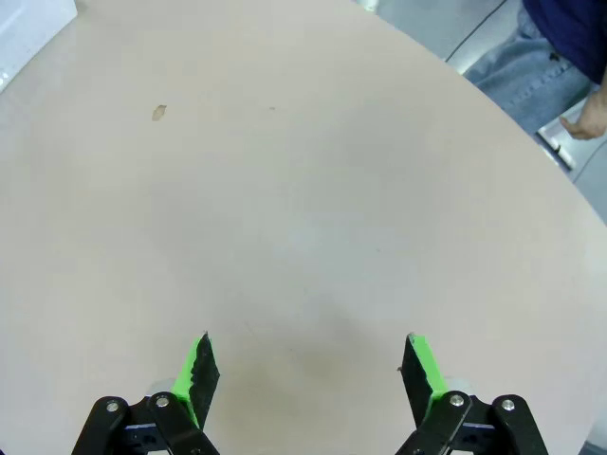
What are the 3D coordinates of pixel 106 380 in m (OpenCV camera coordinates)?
(-0.151, 0.107, 0.217)

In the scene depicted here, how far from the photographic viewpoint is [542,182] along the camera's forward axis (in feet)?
1.00

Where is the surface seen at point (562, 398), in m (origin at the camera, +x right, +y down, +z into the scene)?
(0.276, 0.169, 0.265)

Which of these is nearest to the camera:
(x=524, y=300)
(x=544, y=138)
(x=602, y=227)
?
(x=524, y=300)

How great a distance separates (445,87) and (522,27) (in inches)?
16.39

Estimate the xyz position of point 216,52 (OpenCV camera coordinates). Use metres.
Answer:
(-0.081, -0.172, 0.278)

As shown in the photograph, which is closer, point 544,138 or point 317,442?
point 317,442

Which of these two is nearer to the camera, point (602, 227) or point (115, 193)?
point (115, 193)

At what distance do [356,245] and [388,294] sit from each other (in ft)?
0.15

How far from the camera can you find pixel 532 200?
29.8 cm

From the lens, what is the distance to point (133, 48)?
0.27 m

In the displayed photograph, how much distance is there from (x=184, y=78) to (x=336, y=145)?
0.484 ft

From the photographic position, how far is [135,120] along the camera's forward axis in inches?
10.08

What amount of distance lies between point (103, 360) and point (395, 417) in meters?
0.23

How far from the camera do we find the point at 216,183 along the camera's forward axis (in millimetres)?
256

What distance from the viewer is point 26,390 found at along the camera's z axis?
0.20 m

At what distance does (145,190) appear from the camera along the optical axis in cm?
24.8

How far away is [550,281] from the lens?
0.935 ft

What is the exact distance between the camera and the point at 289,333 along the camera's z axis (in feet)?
0.80

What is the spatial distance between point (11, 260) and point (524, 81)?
813mm

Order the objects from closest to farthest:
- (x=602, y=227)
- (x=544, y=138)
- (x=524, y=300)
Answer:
1. (x=524, y=300)
2. (x=602, y=227)
3. (x=544, y=138)

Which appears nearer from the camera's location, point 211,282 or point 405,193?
point 211,282

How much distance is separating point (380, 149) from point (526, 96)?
0.50 m
